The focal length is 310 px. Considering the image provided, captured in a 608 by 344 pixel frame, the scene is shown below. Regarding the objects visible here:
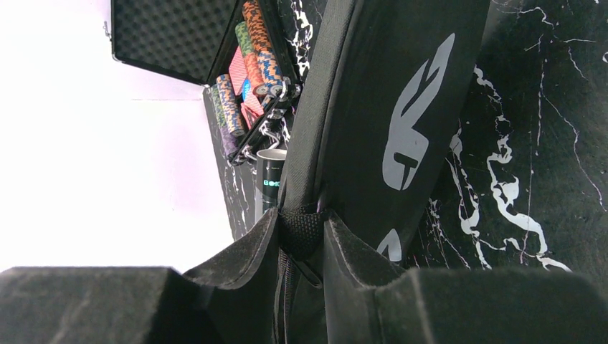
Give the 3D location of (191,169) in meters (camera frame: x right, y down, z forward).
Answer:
(-0.332, -0.017, 0.905)

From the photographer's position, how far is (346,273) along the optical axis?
0.074 metres

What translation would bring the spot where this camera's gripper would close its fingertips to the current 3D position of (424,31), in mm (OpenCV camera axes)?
(66, -98, 17)

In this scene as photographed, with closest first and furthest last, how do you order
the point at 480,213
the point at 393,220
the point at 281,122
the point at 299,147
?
the point at 299,147 → the point at 393,220 → the point at 480,213 → the point at 281,122

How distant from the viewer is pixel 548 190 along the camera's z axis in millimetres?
232

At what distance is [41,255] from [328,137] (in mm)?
836

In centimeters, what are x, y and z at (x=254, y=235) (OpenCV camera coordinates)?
(-1.7, 2.1, 10.6)

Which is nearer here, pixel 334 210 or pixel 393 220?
pixel 334 210

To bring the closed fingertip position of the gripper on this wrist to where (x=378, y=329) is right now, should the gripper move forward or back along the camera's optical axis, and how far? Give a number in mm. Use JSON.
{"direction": "back", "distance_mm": 105}

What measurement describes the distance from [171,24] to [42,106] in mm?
449

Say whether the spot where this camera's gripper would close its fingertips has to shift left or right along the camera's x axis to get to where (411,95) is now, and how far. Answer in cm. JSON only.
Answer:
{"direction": "right", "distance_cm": 6.3}

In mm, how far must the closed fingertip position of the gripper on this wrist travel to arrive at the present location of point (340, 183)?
25

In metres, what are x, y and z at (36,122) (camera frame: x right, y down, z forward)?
(-0.656, -0.128, 0.749)

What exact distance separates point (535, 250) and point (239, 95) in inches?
22.01

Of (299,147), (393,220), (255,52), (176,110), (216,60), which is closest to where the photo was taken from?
(299,147)

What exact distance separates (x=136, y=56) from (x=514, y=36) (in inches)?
26.84

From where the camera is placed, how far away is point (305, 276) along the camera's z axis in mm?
144

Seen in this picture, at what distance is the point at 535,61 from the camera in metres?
0.230

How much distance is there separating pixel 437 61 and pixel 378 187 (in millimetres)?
85

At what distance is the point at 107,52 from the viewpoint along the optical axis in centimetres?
69.7

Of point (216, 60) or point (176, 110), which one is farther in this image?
point (176, 110)

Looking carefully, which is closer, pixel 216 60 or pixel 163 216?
pixel 216 60

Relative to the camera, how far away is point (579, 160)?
215mm

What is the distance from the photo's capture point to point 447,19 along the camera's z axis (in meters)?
0.181

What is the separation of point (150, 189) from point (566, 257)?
0.861 meters

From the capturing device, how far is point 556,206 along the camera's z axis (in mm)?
229

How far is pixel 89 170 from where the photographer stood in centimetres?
77.6
